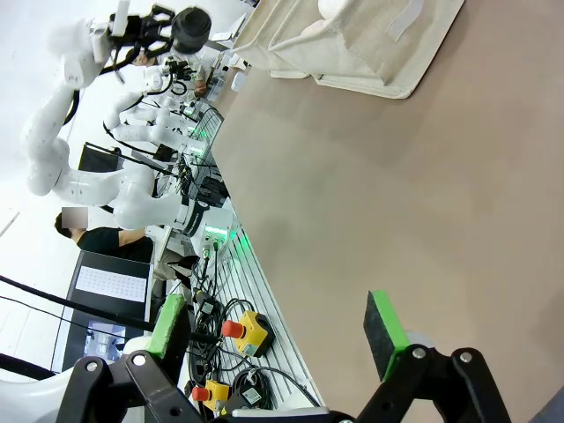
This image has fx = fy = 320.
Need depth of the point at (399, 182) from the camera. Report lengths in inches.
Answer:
12.6 in
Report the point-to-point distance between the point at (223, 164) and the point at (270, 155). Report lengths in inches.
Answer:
12.7 in
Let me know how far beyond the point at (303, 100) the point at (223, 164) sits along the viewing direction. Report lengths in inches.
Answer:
12.9 in
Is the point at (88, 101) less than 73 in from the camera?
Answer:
no
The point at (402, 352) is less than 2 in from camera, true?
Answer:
no
